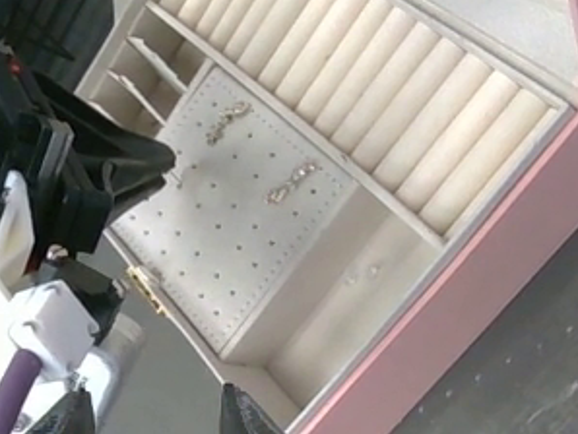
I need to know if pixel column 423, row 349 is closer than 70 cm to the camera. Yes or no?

yes

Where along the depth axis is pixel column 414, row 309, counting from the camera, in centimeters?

28.9

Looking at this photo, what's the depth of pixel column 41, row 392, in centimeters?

18.9

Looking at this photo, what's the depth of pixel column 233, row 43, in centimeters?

37.5

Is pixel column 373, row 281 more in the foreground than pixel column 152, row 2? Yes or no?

yes

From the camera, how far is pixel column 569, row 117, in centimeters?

27.5

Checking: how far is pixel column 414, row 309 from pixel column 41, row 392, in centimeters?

14.9

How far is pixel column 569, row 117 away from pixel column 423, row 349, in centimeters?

10.5

